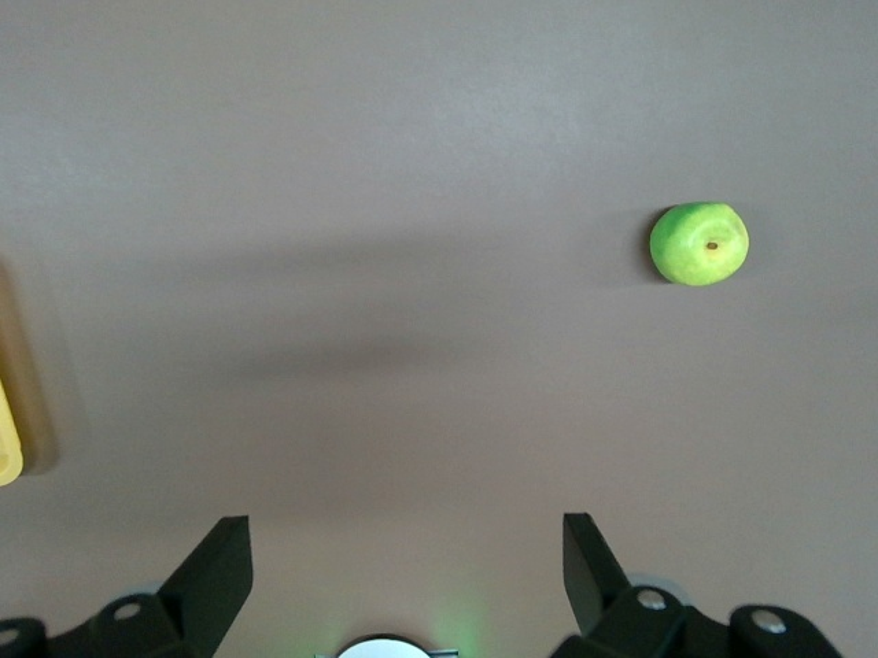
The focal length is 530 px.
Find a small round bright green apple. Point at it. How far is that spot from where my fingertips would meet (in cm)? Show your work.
Where the fingertips would meet: pixel (407, 524), depth ~ 16.4 cm
Small round bright green apple: pixel (700, 240), depth ~ 47.1 cm
Ahead = object depth - fingertip depth = 47.1 - 16.4 = 30.7 cm
Right of the fingertips ~ 24.1 cm
Down from the fingertips ~ -14.1 cm
Distance = sqrt(ahead**2 + right**2 + down**2) = sqrt(30.7**2 + 24.1**2 + (-14.1)**2) = 41.5 cm
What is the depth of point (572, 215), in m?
0.53
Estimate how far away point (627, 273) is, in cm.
54.6
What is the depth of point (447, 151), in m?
0.51
